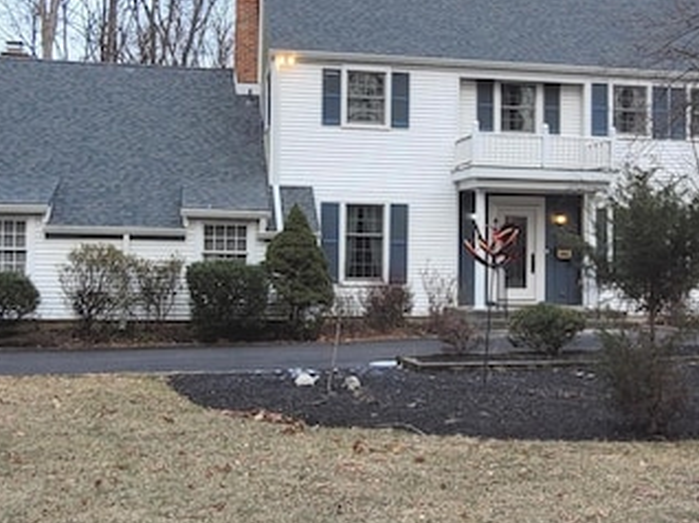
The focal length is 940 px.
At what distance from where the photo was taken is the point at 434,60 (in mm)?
19476

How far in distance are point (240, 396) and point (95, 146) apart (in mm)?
11805

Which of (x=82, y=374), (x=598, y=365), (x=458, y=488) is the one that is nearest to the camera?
(x=458, y=488)

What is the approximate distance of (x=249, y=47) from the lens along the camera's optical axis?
22.5 metres

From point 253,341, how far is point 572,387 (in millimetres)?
7903

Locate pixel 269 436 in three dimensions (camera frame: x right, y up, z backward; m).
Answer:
(-0.65, -1.43, -7.76)

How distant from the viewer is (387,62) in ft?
63.5

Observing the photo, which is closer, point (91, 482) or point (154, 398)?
point (91, 482)

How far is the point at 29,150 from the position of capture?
63.5 ft

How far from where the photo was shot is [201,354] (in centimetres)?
1431

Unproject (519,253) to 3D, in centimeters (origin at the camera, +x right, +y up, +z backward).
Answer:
(368, 17, -2003)

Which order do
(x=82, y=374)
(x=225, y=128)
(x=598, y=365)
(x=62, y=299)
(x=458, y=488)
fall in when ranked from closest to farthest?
(x=458, y=488), (x=598, y=365), (x=82, y=374), (x=62, y=299), (x=225, y=128)

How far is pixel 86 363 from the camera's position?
510 inches

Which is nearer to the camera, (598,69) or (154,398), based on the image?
(154,398)

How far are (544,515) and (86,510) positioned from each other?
2.71m

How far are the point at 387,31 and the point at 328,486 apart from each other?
50.5 ft

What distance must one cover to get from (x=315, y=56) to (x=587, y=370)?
10.4 m

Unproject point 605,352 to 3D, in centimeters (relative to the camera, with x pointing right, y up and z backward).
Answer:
(215, -76, -781)

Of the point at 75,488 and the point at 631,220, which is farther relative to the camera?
the point at 631,220

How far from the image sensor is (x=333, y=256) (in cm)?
1896

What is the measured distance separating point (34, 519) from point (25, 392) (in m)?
4.81

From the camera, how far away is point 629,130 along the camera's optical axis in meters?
20.1

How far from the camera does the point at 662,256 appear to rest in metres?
10.3
